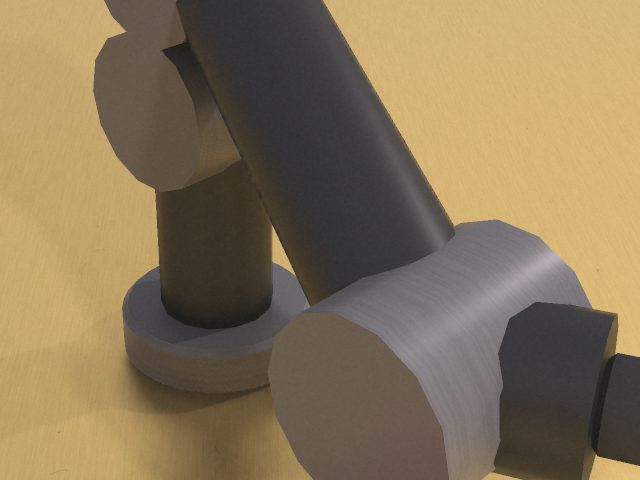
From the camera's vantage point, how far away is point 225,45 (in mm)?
604

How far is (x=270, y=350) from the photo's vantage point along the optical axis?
0.775 meters

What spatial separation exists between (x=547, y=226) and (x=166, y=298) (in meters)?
0.345

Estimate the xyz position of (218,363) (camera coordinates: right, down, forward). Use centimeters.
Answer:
(-6.4, 7.8, 76.6)

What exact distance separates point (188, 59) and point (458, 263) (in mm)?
246

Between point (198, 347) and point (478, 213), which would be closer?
point (198, 347)

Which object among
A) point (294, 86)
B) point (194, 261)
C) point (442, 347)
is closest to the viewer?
point (442, 347)

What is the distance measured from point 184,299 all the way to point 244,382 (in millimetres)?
66

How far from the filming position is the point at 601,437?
0.477 metres

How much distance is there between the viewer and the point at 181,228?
29.60 inches

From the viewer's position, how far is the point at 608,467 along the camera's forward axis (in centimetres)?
72.8

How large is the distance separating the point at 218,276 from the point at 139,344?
72mm

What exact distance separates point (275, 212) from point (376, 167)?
5.4cm

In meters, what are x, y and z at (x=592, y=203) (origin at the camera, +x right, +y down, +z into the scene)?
(0.229, -0.031, 1.017)

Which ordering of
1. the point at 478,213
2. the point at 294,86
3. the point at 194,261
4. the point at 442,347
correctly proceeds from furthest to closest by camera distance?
1. the point at 478,213
2. the point at 194,261
3. the point at 294,86
4. the point at 442,347

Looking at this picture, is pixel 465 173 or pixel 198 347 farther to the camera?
pixel 465 173

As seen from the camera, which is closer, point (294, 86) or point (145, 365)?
point (294, 86)

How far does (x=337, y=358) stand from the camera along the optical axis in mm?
477

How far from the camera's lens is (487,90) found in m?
1.221

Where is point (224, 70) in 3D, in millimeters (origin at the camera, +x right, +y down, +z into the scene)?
(-47, -84, 602)

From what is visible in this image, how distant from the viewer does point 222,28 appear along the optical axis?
1.998 feet

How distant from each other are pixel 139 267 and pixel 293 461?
250 millimetres

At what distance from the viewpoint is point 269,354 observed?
0.776 m
